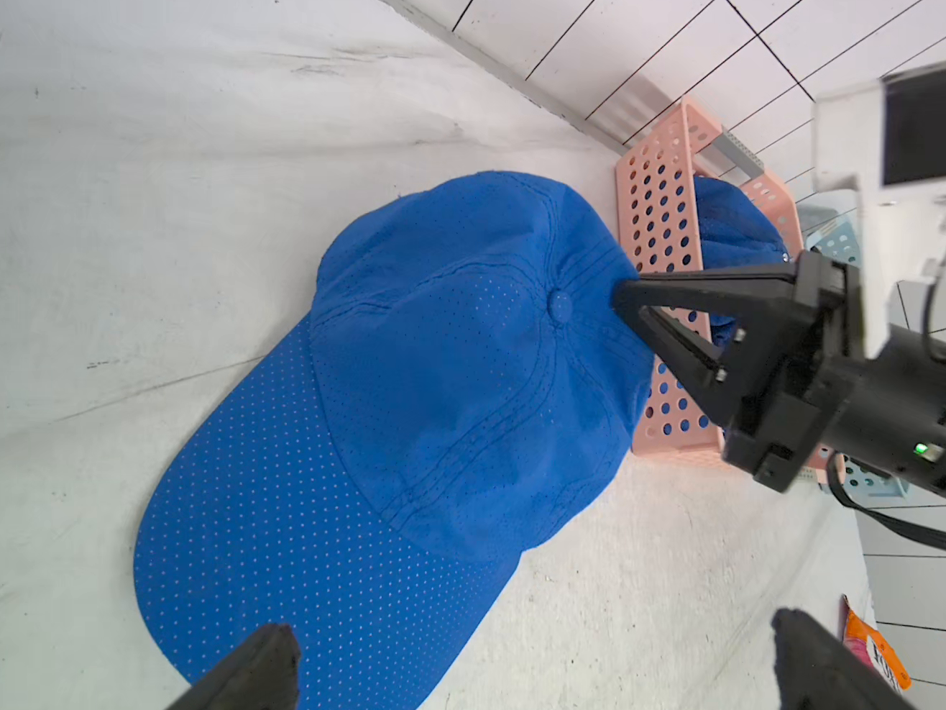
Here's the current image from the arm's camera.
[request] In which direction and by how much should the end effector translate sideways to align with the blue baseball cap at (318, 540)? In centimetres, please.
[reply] 8.7 left
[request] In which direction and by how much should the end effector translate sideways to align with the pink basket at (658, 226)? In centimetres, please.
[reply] 12.1 right
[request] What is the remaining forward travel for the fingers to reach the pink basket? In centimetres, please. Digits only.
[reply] 34.6
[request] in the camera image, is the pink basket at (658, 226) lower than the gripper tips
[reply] no
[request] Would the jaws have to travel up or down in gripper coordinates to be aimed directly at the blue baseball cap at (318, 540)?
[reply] down
